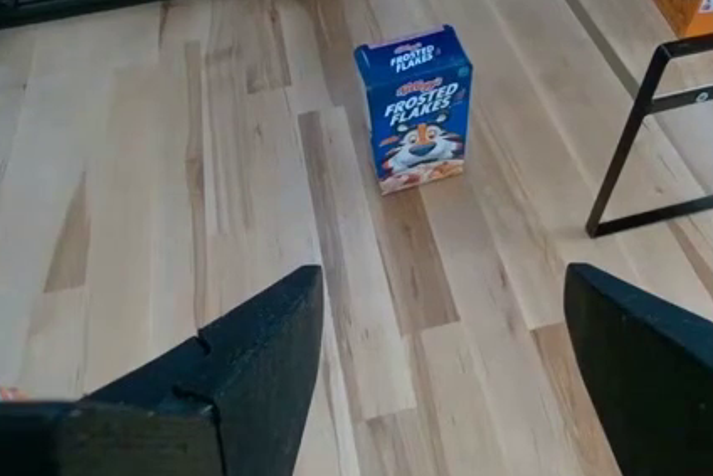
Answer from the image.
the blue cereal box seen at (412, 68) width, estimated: 7.2 centimeters.
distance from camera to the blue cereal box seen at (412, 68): 35.9 centimeters.
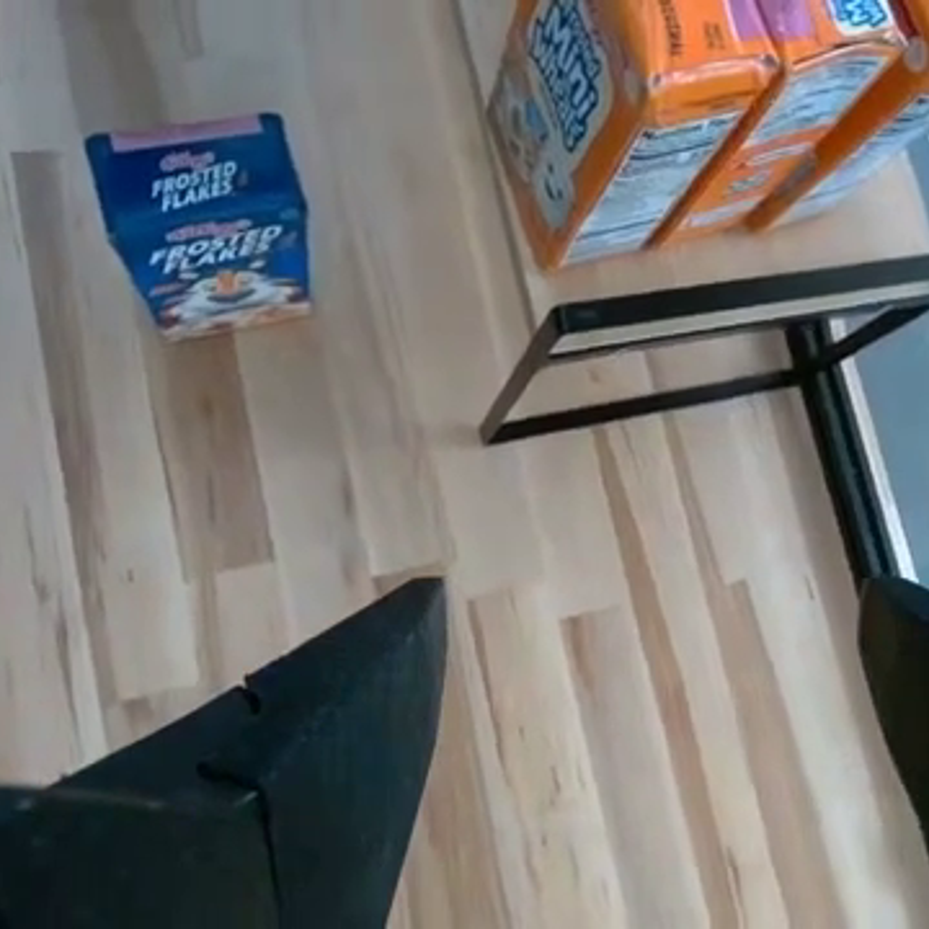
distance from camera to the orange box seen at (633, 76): 22.4 centimeters.
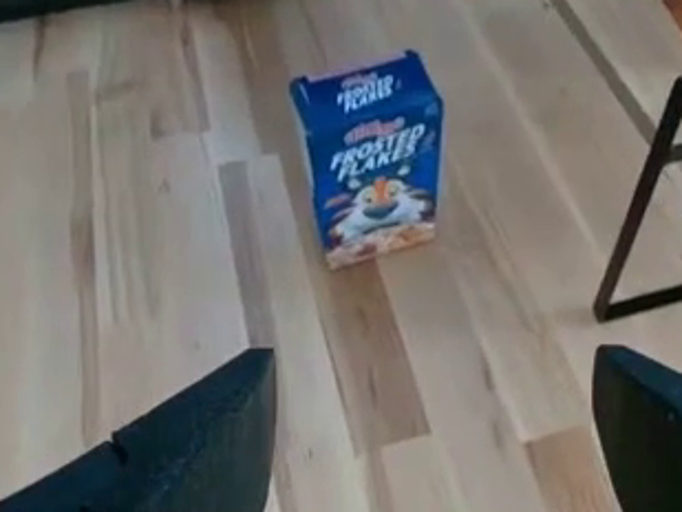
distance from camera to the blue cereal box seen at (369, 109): 36.4 centimeters.
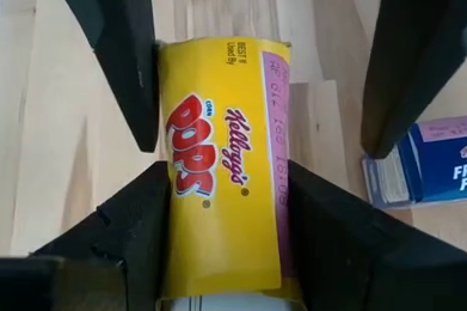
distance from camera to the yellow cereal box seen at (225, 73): 9.6 centimeters.
